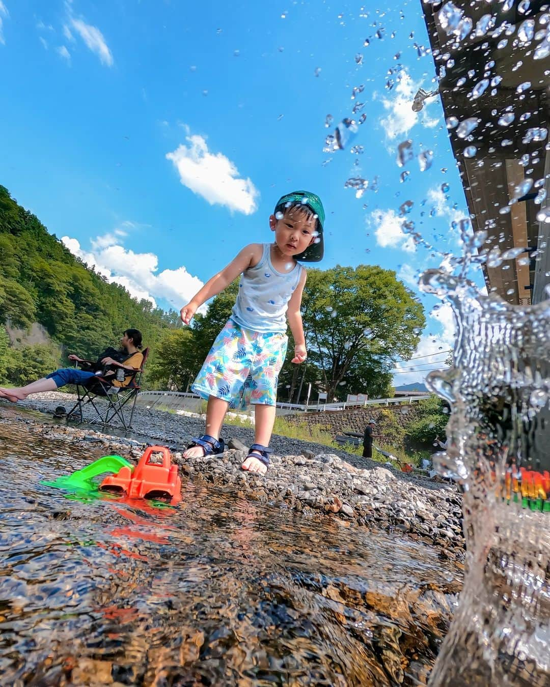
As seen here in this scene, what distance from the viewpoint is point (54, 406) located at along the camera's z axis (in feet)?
27.1

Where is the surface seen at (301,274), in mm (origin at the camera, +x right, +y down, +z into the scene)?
(247, -643, 3443)

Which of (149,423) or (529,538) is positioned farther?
(149,423)

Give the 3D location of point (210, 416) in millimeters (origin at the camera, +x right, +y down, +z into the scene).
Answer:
(-514, 584, 2971)

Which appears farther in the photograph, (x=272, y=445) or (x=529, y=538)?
(x=272, y=445)

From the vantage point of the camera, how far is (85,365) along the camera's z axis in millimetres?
5996

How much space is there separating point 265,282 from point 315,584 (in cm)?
256

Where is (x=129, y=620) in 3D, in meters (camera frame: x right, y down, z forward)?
(-0.24, 0.46, 0.62)

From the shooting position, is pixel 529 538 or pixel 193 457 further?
pixel 193 457

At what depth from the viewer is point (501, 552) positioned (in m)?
1.16

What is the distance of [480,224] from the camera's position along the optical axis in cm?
765

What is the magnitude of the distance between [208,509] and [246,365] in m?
1.61

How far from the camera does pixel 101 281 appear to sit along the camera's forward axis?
72.4 meters

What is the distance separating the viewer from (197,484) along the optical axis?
88.4 inches

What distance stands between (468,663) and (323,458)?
3.90 meters

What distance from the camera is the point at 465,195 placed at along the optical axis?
6.75m

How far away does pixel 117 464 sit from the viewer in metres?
1.82

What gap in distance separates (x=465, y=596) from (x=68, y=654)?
0.91 m

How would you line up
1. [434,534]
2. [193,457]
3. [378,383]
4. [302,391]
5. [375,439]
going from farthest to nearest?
[302,391] > [378,383] > [375,439] > [193,457] > [434,534]

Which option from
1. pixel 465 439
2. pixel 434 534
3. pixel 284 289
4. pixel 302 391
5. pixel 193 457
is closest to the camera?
pixel 465 439

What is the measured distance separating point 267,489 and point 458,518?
138cm

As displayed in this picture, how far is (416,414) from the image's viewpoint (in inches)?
779

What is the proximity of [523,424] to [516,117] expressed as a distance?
5.82 meters
